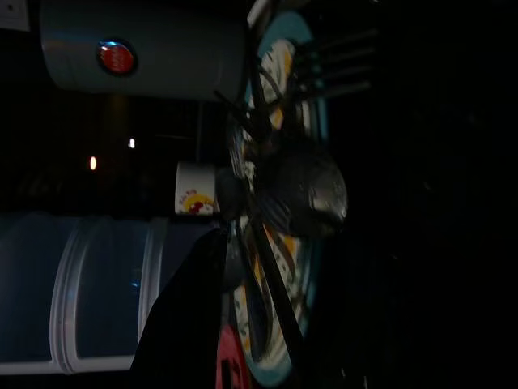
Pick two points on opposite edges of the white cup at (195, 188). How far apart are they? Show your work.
Real span: about 7.9 cm
Edges: (195, 164), (195, 215)
Apparent span = 215 - 164 = 51 px
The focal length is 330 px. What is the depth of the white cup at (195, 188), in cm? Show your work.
Depth = focal length * real span / apparent span = 330 * 7.9 / 51 = 51.1 cm
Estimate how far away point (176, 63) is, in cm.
41.5
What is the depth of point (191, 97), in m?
0.460
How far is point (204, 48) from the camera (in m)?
0.418
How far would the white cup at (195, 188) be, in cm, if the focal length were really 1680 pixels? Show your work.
Depth = focal length * real span / apparent span = 1680 * 7.9 / 51 = 260.2 cm
